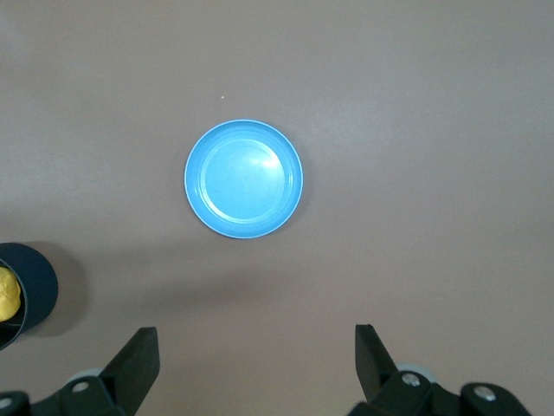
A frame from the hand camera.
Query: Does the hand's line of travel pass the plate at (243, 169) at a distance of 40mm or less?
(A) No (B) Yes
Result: (A)
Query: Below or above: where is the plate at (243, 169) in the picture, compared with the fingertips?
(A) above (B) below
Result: (A)
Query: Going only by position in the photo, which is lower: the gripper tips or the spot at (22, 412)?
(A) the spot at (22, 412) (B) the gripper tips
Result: (A)
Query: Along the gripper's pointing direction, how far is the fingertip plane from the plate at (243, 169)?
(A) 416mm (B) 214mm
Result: (A)
